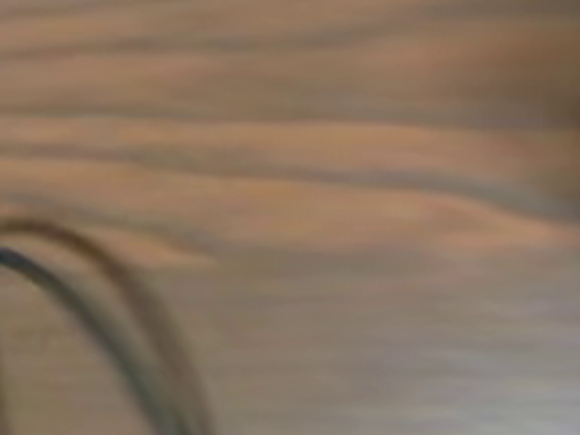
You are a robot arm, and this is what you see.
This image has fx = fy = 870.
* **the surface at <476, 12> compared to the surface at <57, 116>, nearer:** the surface at <476, 12>
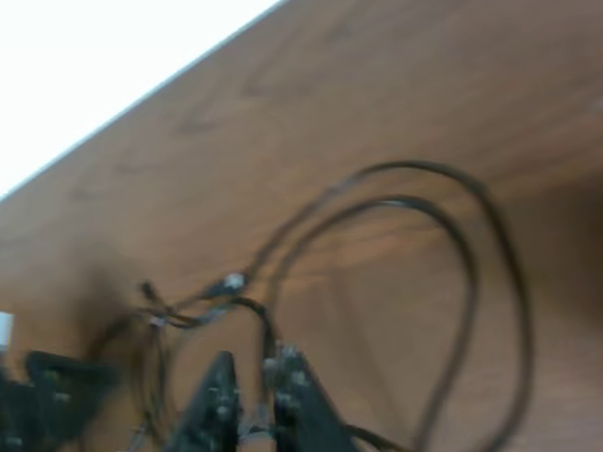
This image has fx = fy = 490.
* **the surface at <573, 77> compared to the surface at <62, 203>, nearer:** the surface at <573, 77>
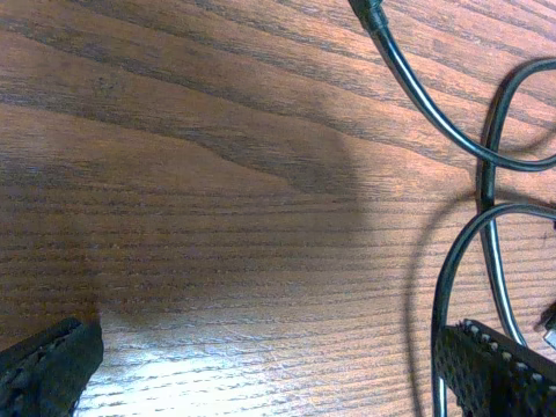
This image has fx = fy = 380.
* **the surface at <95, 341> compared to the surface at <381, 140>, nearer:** the surface at <95, 341>
